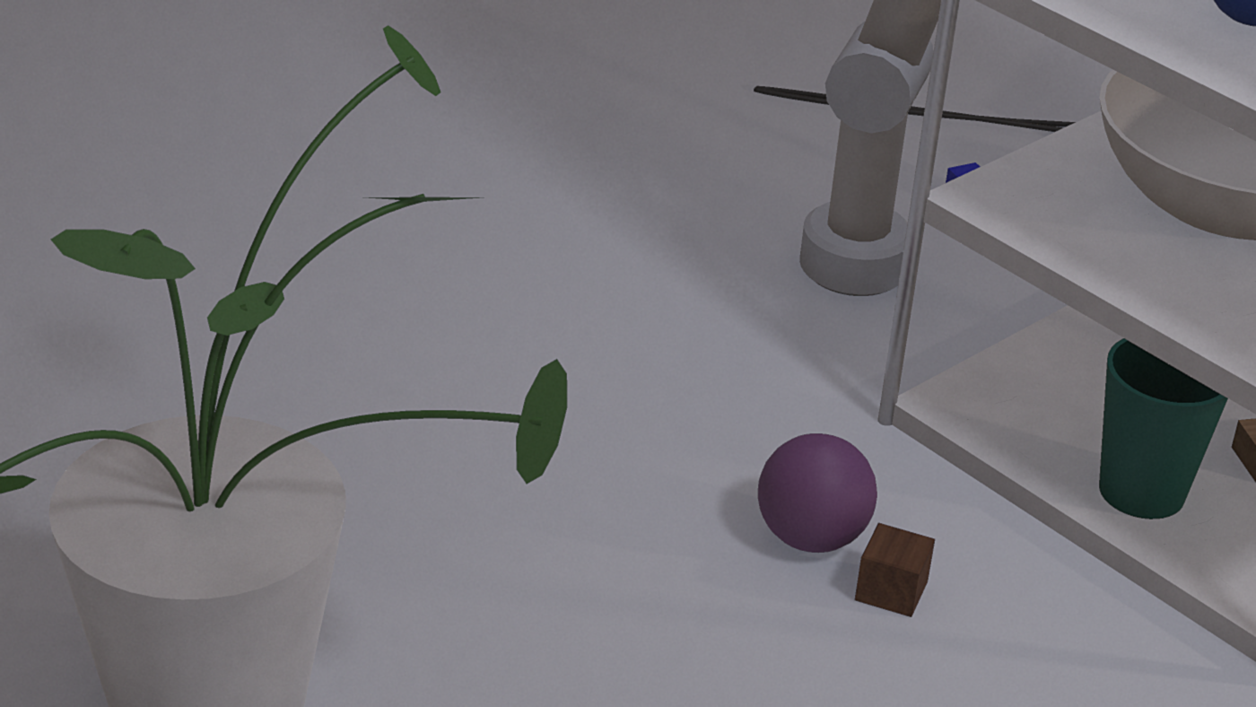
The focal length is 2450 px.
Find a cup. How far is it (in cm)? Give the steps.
Location: (1153, 432)
Edge pixels: (1103, 417), (1202, 458)
Size in the image = sqrt((1202 - 1103)^2 + (458 - 417)^2) = 107 px
Actual size: about 5.9 cm
Depth = focal length * actual size / size in the image = 2450 * 5.9 / 107 = 135.1 cm
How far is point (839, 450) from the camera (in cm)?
134.8
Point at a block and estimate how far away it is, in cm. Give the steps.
Location: (894, 570)
Edge pixels: (882, 609), (905, 530)
Size in the image = sqrt((905 - 882)^2 + (609 - 530)^2) = 82 px
Actual size: about 4.5 cm
Depth = focal length * actual size / size in the image = 2450 * 4.5 / 82 = 134.5 cm
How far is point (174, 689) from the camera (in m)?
1.171
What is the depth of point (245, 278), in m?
1.139
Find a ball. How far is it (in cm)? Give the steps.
Location: (817, 493)
Edge pixels: (817, 433), (817, 552)
Size in the image = 552 - 433 = 119 px
Actual size: about 6.5 cm
Depth = focal length * actual size / size in the image = 2450 * 6.5 / 119 = 133.8 cm
